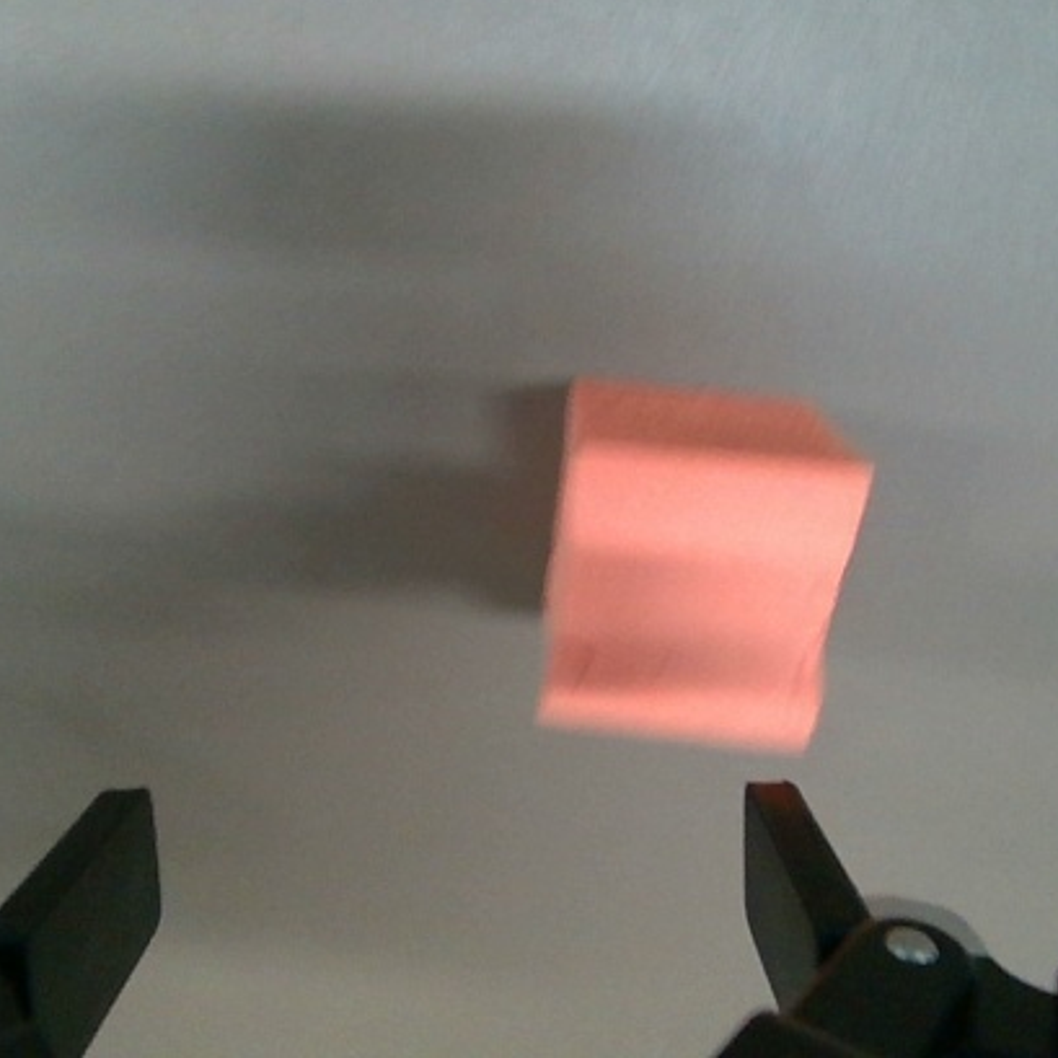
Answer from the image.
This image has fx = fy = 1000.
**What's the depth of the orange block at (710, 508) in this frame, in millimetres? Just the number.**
202

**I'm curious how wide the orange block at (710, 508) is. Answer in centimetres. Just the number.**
5.9

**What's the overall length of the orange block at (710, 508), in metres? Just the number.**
0.082

